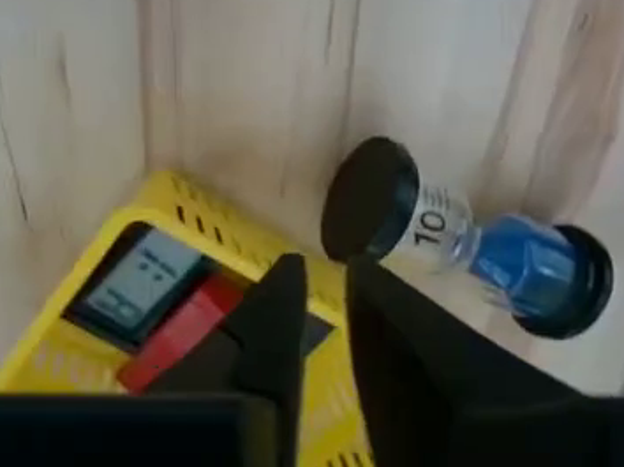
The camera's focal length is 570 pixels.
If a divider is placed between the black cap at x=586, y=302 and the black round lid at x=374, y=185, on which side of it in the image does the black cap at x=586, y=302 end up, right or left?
right

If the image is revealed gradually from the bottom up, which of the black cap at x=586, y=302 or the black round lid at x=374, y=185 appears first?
the black cap

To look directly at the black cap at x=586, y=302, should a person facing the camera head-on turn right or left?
left

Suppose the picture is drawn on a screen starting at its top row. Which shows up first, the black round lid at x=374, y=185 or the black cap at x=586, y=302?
the black round lid

